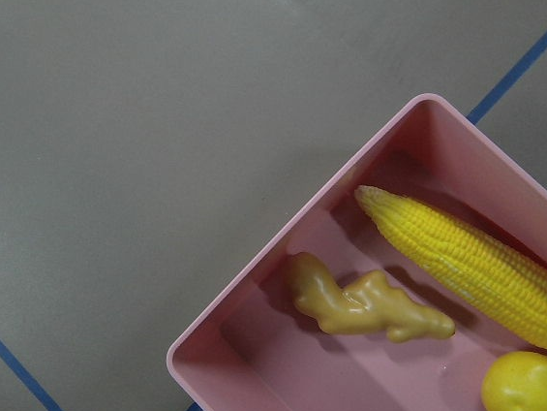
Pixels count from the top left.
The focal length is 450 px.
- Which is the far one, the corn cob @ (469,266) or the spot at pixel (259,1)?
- the spot at pixel (259,1)
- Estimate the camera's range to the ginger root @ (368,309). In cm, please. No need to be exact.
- approximately 34 cm
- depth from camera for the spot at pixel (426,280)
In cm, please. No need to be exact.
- approximately 36 cm
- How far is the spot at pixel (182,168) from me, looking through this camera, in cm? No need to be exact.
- approximately 39 cm
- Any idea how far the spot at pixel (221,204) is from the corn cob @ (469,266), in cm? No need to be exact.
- approximately 20 cm
